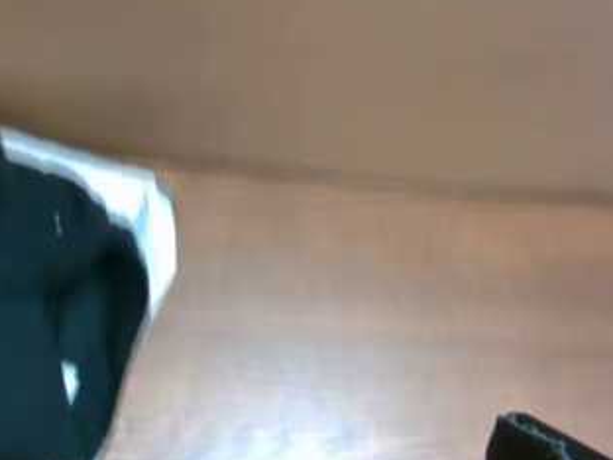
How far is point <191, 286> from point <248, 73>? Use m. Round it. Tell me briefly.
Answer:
Around 0.20 m.
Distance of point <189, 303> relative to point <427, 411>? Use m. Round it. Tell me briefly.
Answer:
Roughly 0.22 m.
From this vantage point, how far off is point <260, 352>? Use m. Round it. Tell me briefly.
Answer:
Depth: 0.56 m.
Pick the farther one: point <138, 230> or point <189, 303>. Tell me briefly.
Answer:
Point <189, 303> sits farther back.
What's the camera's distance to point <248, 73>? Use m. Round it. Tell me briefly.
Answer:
Roughly 0.51 m from the viewpoint.
